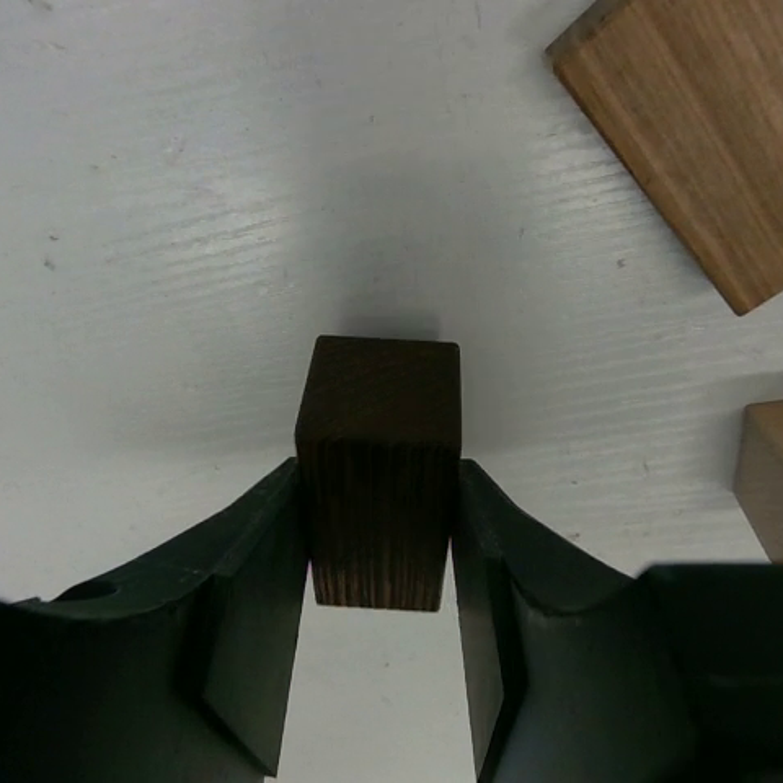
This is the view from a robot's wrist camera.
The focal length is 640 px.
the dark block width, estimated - 3 centimeters
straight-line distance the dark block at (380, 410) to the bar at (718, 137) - 7 centimeters
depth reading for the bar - 10 centimeters
